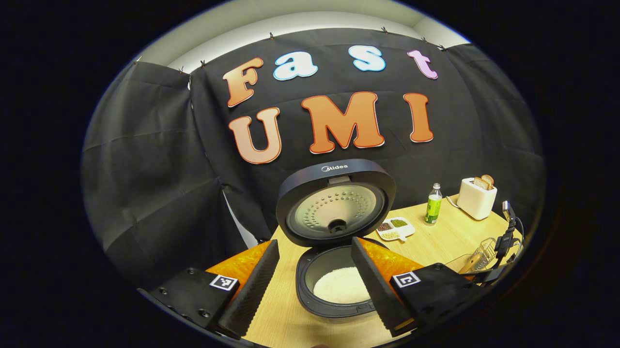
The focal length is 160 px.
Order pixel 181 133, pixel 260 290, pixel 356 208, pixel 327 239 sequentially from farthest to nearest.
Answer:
pixel 181 133 > pixel 327 239 > pixel 356 208 > pixel 260 290

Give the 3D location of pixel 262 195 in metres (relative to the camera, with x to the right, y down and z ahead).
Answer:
(-0.300, 0.134, 0.936)

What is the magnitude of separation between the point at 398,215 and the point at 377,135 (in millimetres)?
460

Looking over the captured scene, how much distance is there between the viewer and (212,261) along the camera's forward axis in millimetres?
665

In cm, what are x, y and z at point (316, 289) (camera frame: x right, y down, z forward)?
(1.6, 30.7, 28.0)

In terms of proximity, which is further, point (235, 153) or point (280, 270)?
point (235, 153)

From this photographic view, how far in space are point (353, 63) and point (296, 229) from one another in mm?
882

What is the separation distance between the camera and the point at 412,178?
2.251ft

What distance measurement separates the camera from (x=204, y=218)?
723mm

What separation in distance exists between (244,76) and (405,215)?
125.5 centimetres

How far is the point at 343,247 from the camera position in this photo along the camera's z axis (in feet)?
1.127

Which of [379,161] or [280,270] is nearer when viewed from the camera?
[280,270]

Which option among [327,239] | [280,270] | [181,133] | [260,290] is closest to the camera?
[260,290]

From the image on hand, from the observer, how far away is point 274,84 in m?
0.681

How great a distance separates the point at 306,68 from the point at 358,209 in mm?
805

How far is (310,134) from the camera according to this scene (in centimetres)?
73.2

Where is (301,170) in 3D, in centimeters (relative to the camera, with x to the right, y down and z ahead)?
(-1.4, -1.2, 24.5)

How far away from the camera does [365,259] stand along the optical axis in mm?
98

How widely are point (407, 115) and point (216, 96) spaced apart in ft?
3.712

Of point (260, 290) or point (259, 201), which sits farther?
point (259, 201)

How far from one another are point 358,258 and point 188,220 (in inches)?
33.09

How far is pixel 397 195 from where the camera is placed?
0.727 meters

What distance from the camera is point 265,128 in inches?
30.21
